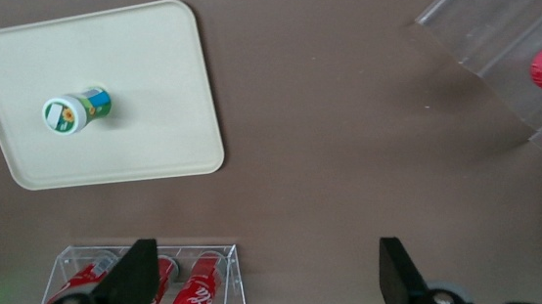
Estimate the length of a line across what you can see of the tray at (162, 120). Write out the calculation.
Physical span ≈ 27.0 cm
Edge pixels: (82, 15), (111, 181)
Apparent span = √((111 − 82)² + (181 − 15)²) = 169 px
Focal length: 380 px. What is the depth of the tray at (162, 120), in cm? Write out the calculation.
Distance from the camera = focal length × physical span / apparent span = 380 × 27.0 / 169 = 60.7 cm
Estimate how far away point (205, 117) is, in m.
0.574
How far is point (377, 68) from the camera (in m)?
0.526
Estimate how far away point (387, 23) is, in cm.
50.8
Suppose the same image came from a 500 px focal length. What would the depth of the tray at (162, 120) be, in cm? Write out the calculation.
Distance from the camera = focal length × physical span / apparent span = 500 × 27.0 / 169 = 79.9 cm
